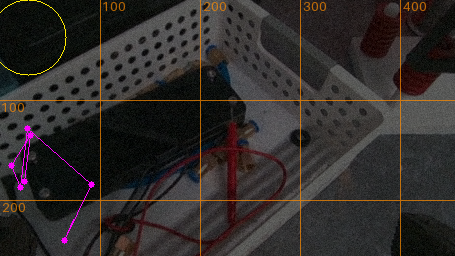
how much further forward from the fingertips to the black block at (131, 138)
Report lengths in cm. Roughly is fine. approx. 23 cm
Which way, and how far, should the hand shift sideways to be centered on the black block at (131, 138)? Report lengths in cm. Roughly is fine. 8 cm to the left
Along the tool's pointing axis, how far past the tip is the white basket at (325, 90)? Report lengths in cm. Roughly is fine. approx. 24 cm
